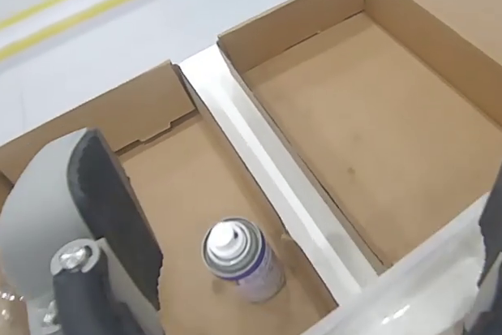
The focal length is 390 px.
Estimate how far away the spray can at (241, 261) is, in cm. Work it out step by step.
Actual span ≈ 4.0 cm
Edges: (223, 280), (266, 238)
Span in the image = √((266 - 223)² + (280 - 238)²) = 60 px
Depth = focal length · actual span / span in the image = 390 · 4.0 / 60 = 26.0 cm
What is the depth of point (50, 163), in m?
0.101
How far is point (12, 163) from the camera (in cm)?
38.8
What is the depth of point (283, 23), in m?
0.479
